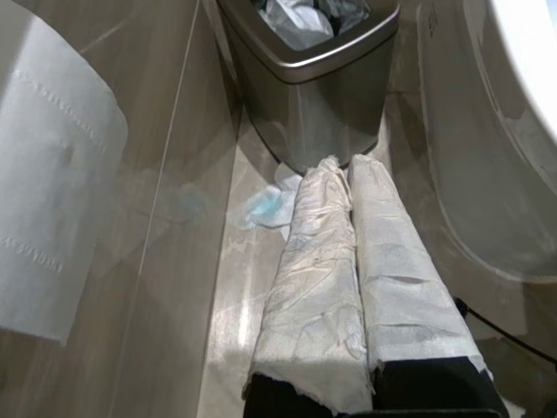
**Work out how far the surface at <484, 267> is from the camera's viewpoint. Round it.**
74 centimeters

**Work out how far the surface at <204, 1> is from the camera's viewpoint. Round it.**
63 centimeters

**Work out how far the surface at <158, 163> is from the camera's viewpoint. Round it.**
52 centimeters

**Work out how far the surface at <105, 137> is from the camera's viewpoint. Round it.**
21 centimeters

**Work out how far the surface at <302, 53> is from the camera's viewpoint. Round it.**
54 centimeters

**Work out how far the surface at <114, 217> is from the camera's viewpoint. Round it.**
43 centimeters

